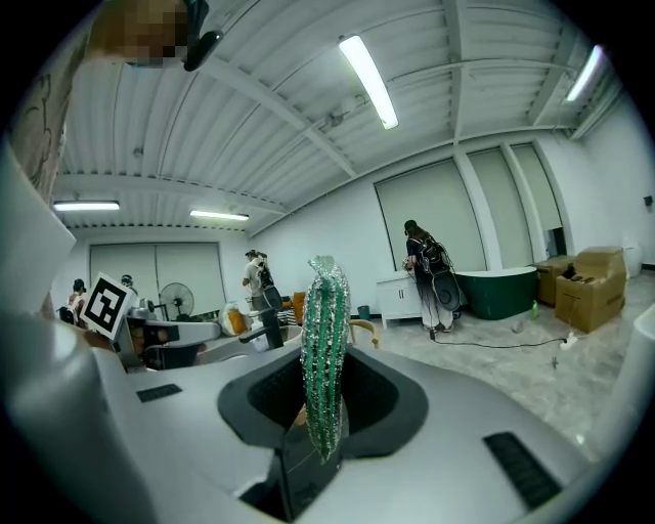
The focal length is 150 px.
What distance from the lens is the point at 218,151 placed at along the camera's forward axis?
154.7 centimetres

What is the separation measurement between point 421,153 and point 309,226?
2777 millimetres

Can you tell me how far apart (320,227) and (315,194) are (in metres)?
0.73

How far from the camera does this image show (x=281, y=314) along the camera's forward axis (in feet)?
10.52

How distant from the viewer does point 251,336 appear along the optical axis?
459 millimetres

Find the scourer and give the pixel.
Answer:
(324, 337)

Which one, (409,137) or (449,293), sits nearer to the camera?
(449,293)

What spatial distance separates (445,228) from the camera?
2.21 meters

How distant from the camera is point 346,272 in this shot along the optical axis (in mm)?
3129

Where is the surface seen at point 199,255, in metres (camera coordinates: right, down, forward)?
(-3.543, -0.331, 3.508)

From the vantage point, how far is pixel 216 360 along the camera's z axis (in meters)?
0.53

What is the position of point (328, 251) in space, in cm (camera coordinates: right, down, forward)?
(-0.1, -34.8, 333.0)

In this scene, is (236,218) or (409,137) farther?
(236,218)

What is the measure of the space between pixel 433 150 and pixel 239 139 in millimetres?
3110

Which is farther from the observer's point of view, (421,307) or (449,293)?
(421,307)

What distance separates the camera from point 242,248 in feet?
14.85

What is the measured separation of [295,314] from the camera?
9.966 feet

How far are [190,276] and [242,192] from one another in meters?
2.63
